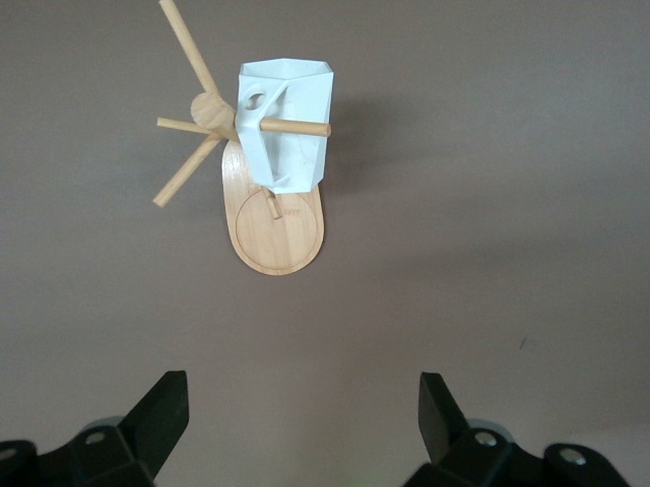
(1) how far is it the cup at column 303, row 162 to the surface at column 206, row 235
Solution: 294 mm
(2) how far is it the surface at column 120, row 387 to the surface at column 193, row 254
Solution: 251 mm
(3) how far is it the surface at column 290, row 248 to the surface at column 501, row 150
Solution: 335 mm
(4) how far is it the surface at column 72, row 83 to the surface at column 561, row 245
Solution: 741 mm
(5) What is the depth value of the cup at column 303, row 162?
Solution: 337 mm
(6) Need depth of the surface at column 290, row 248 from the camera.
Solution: 575 mm
